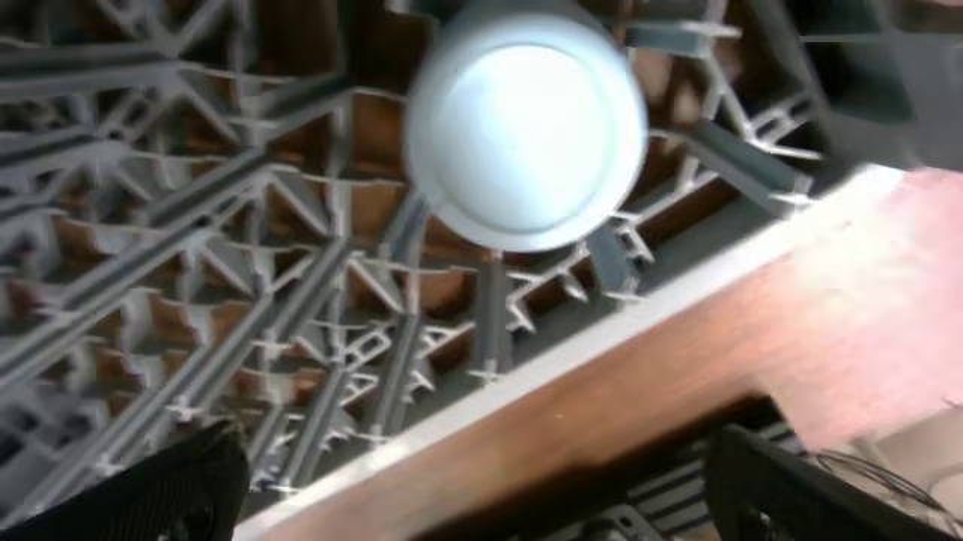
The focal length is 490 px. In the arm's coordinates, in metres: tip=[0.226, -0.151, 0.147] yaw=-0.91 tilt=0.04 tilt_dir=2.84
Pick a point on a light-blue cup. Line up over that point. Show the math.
Light-blue cup: at (525, 122)
Where the gripper would land: (490, 204)
Error right in the picture ≈ 0.009 m
Error up in the picture ≈ 0.054 m
Picture right, in the arm's axes = (cos(yaw), sin(yaw)) = (cos(-0.91), sin(-0.91)) = (0.614, -0.790)
Picture up, in the arm's axes = (-sin(yaw), cos(yaw)) = (0.790, 0.614)
Move = error right × picture right + error up × picture up = 0.009 × (0.614, -0.790) + 0.054 × (0.790, 0.614) = (0.048, 0.026) m
Target = tip + move = (0.226, -0.151) + (0.048, 0.026) = (0.274, -0.125) m
Distance to move = √(0.048² + 0.026²) = 0.055 m
Lined up to begin with (within 0.02 m)? 0.055 ≥ 0.02, so no
